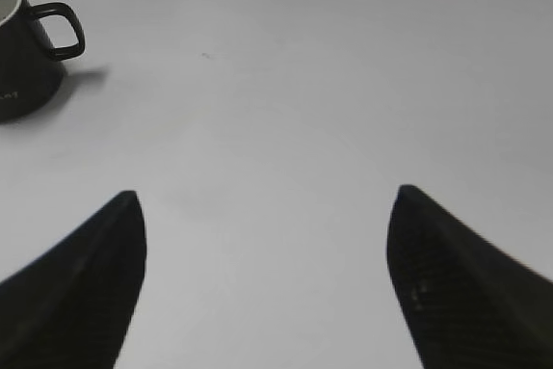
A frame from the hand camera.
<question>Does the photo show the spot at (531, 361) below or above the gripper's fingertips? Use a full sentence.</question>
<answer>The spot at (531, 361) appears below the gripper's fingertips in the photo.</answer>
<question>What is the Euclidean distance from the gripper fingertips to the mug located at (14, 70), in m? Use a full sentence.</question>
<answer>The gap from the gripper tips to the mug located at (14, 70) is around 0.322 m.</answer>
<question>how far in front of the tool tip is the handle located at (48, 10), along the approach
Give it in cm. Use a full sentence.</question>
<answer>Along the tool axis, the handle located at (48, 10) sits beyond the tool tip by 29.0 cm.</answer>
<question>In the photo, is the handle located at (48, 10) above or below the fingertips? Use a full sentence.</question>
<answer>The handle located at (48, 10) appears above the fingertips in the photo.</answer>
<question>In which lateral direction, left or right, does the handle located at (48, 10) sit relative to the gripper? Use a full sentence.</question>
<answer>To reach the handle located at (48, 10), the hand has to go left.</answer>
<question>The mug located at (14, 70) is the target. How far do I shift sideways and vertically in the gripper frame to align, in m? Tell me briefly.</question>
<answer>Go 0.191 m left and 0.038 m down.</answer>
